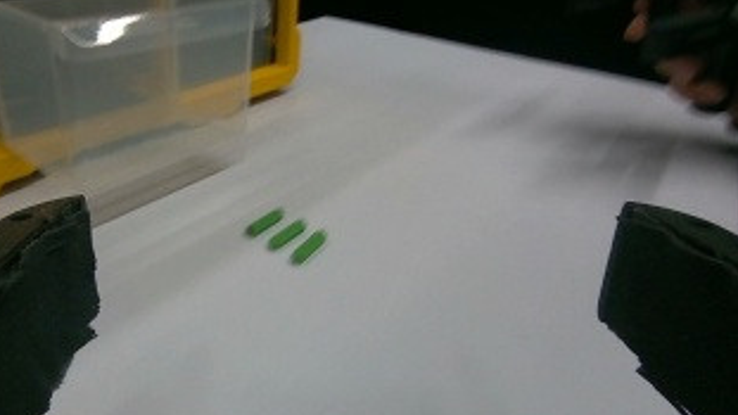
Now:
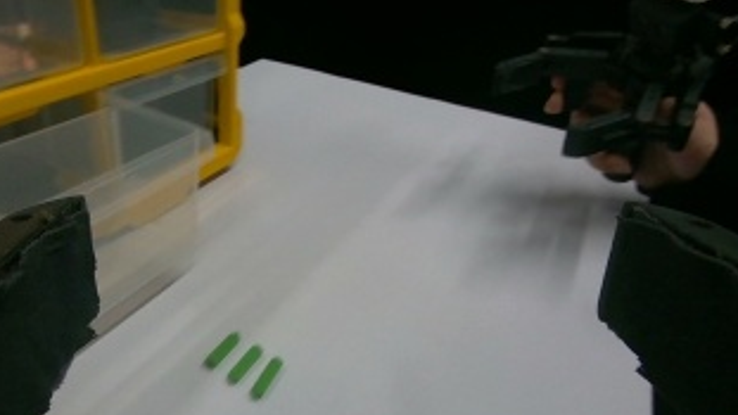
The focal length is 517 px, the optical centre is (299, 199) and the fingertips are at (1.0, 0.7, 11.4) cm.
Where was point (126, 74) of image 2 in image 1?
out of view
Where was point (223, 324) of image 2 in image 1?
[268, 204]
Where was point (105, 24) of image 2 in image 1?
out of view
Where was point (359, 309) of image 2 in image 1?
[411, 203]
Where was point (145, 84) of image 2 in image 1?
out of view
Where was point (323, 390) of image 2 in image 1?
[368, 261]
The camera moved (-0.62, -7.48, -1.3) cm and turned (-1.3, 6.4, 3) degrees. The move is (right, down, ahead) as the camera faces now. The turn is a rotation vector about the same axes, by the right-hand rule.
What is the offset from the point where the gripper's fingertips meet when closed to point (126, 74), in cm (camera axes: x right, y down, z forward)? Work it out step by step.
Match in image 1: out of view, so can't triangulate
Estimated depth ≈ 32.6 cm
Right of the camera = (x - centre x) * depth / focal length = (126 - 299) * 32.6 / 517 = -10.9 cm
Down from the camera = (y - centre y) * depth / focal length = (74 - 199) * 32.6 / 517 = -7.9 cm
Offset = (right, down, depth) - fingertips = (-10.9, -7.9, 32.6) - (1.0, 0.7, 11.4) = (-11.9, -8.6, 21.2) cm
Between the fingers? no
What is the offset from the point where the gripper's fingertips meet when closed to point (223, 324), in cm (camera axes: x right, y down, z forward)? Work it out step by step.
Match in image 1: (268, 204)
Lens distortion: small
With the camera's turn undone = (268, 204) rotated by (1.3, -6.4, -3) degrees = (209, 195)
Disparity in y = 195 - 324 = -129 px
Pixels from centre = 195 - 199 = -4 px
Depth = (focal length * move down - pixels from centre * move ahead) / disparity = (517 * (-7.48) - (-4) * (-1.3)) / (-129) = (-3867.16 - 5.2) / (-129) = -3872.36 / (-129) = 30.0 cm
Right of the camera = (x - centre x) * depth / focal length = (223 - 299) * 30.0 / 517 = -4.4 cm
Down from the camera = (y - centre y) * depth / focal length = (324 - 199) * 30.0 / 517 = 7.3 cm
Offset = (right, down, depth) - fingertips = (-4.4, 7.3, 30.0) - (1.0, 0.7, 11.4) = (-5.4, 6.6, 18.6) cm
Between the fingers? no
